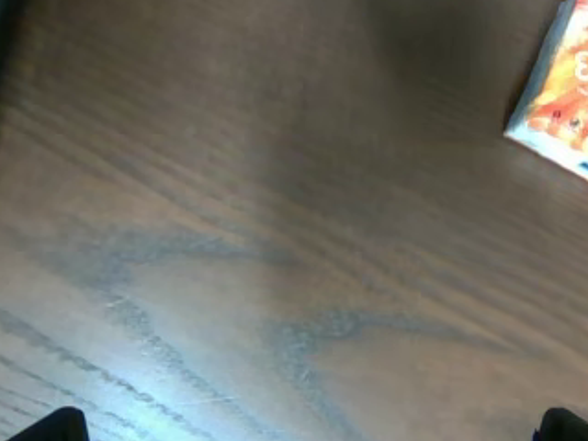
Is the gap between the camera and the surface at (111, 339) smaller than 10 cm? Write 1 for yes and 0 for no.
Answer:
0
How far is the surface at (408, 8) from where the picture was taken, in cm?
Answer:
Around 27.9 cm.
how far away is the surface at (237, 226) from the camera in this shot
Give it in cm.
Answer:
Roughly 26.6 cm.
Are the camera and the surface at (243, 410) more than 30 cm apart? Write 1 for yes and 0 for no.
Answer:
0
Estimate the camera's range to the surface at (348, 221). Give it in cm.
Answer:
26.9 cm from the camera.
